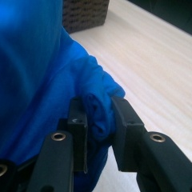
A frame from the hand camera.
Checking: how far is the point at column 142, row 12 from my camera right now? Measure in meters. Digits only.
0.451
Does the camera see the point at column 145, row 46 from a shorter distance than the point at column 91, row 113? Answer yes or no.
No.
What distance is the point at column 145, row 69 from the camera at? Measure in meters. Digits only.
0.300
